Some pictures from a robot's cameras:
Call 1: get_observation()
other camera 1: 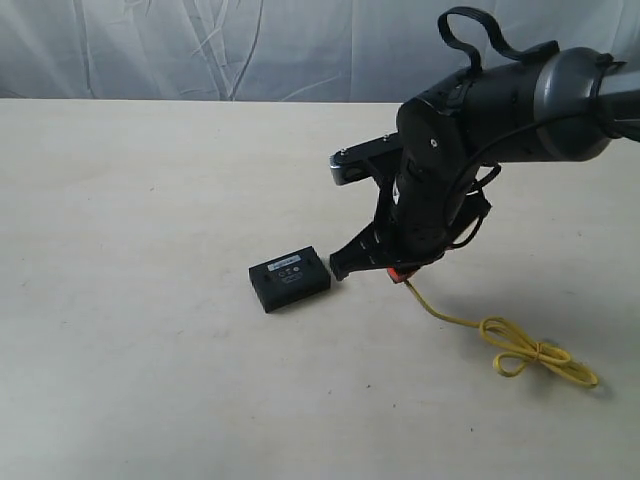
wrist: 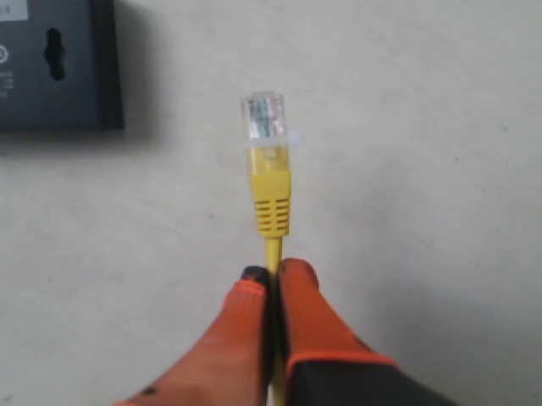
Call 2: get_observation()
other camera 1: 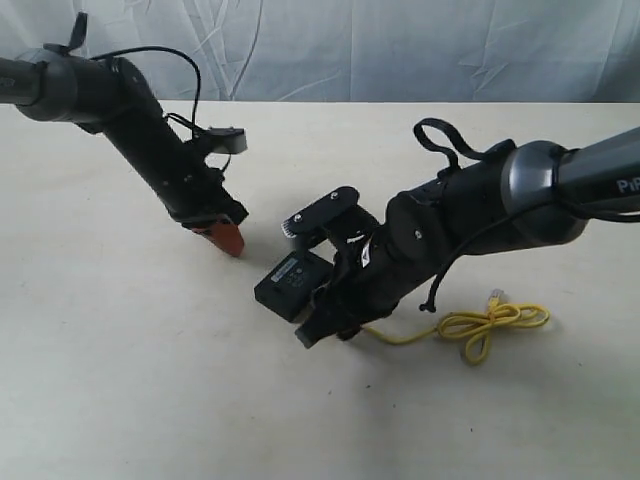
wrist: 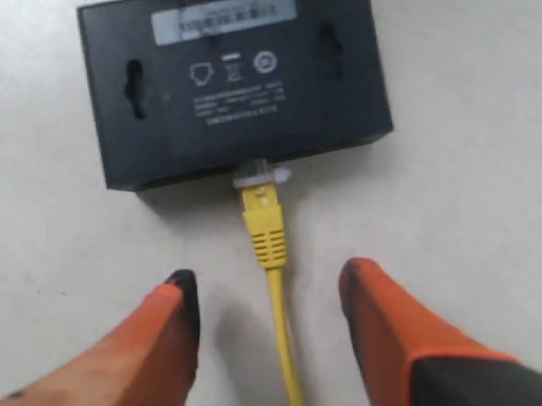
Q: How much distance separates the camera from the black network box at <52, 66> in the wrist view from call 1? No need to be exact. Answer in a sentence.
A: The camera sees the black network box at <52, 66> in the wrist view from call 1 at a depth of 14 cm.
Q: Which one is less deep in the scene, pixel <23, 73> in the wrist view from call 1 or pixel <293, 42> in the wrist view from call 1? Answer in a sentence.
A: Between pixel <23, 73> in the wrist view from call 1 and pixel <293, 42> in the wrist view from call 1, the one more in the foreground is pixel <23, 73> in the wrist view from call 1.
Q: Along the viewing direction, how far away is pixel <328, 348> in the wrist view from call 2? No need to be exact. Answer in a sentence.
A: The distance between the lens and pixel <328, 348> in the wrist view from call 2 is 14 cm.
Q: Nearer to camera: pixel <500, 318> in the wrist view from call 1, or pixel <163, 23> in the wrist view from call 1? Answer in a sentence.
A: The nearer to the camera, of pixel <500, 318> in the wrist view from call 1 and pixel <163, 23> in the wrist view from call 1, is pixel <163, 23> in the wrist view from call 1.
